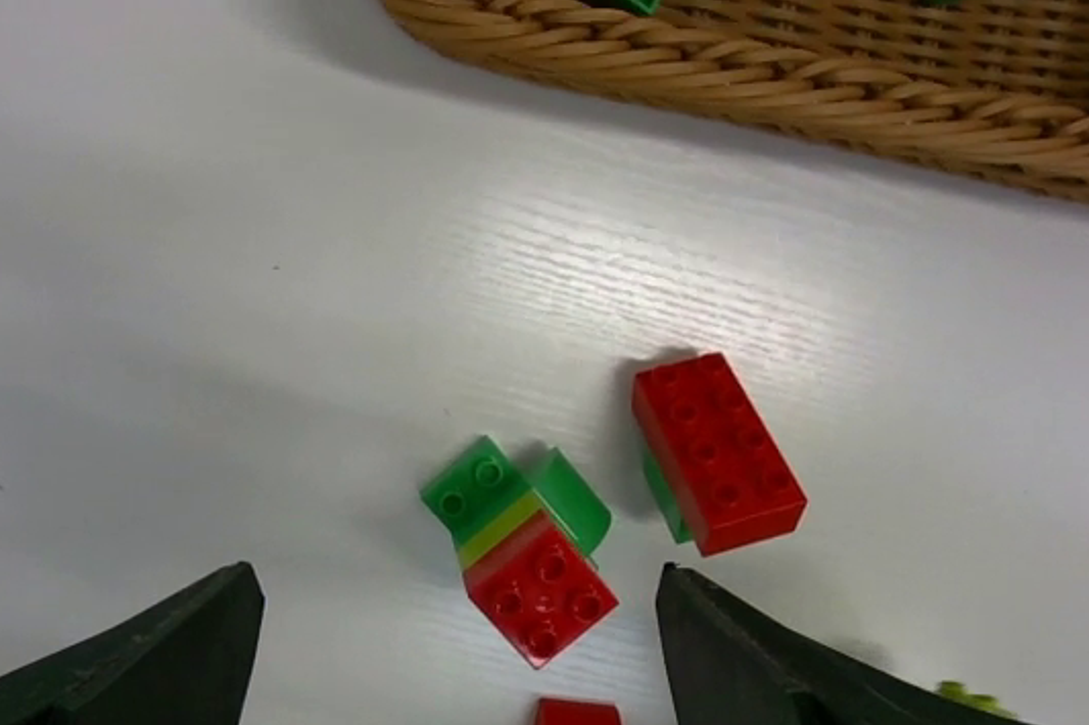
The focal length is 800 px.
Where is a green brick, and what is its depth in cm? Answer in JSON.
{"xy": [481, 482], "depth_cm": 27.1}
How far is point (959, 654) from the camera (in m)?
0.33
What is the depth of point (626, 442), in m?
0.29
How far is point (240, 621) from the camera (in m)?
0.14
